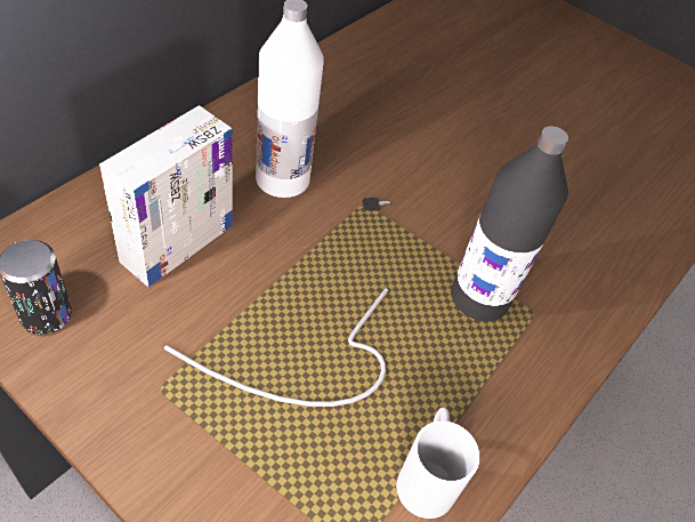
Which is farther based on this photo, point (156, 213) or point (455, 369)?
point (455, 369)

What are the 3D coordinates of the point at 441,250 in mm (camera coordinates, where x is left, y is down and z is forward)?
(-143, -16, 1096)

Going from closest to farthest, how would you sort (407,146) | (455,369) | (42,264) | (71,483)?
(42,264) < (455,369) < (407,146) < (71,483)

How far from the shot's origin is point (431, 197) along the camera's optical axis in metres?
1.166

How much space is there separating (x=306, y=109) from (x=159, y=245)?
277 mm

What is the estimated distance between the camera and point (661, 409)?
1.991 metres

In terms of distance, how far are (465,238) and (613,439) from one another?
1079mm

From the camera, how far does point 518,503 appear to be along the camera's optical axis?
1770 millimetres

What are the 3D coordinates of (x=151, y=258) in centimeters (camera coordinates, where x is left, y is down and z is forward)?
(26.4, -0.3, 95.0)

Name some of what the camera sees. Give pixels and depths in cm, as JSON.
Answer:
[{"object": "mug", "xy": [443, 460], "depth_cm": 85.8}, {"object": "can", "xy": [35, 286], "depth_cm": 84.0}, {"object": "bottle", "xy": [288, 104], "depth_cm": 98.1}]

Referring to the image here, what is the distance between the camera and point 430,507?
80.7cm

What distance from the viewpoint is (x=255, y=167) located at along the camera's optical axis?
115.9 centimetres

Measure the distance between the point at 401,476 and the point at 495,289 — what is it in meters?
0.284

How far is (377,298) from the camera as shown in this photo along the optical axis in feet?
3.331

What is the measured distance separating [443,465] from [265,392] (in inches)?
9.32

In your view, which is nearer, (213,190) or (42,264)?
(42,264)

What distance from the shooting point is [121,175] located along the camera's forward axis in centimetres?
84.9

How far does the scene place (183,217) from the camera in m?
0.954
